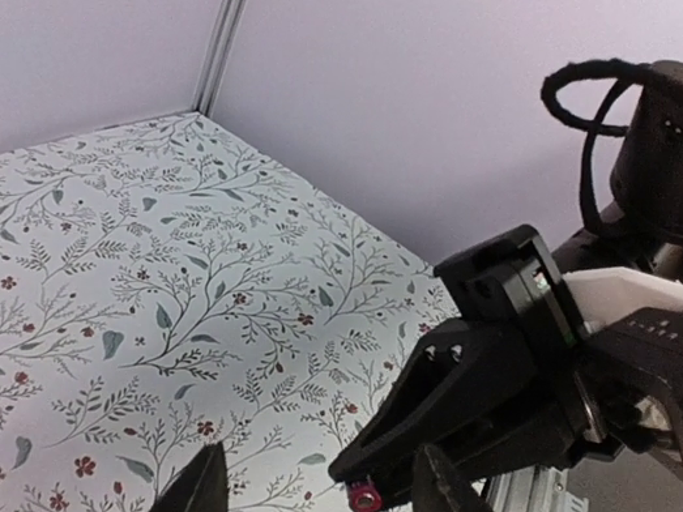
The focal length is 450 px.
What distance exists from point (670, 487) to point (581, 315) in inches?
24.18

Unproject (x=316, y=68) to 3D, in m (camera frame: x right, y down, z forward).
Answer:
(-0.040, -0.317, 0.710)

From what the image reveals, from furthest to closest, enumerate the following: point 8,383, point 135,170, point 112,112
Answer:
point 112,112 → point 135,170 → point 8,383

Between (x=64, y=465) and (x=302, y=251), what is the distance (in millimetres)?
389

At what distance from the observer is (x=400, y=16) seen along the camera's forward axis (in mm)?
618

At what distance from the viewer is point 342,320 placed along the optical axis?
1.663 feet

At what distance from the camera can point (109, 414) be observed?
30.5cm

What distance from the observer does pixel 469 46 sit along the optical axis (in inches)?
23.26

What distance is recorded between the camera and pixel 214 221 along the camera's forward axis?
1.812 ft

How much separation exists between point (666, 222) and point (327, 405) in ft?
1.092

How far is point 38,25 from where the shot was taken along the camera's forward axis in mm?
425

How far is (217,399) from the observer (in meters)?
0.362

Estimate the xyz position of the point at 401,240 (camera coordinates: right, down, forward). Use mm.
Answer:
(101, -25, 749)

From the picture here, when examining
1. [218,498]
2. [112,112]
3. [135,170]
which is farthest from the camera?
[112,112]

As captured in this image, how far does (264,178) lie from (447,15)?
0.381m

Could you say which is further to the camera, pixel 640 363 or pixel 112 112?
pixel 112 112

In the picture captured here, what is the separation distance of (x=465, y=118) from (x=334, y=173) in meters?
0.246

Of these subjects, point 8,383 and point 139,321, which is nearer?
point 8,383

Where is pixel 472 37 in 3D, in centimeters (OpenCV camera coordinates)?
(19.6, -31.9, 58.4)

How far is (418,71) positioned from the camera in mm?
639

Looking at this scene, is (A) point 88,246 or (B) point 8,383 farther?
(A) point 88,246

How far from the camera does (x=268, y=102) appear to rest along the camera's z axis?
2.544 feet

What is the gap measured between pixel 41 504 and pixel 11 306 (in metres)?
0.189
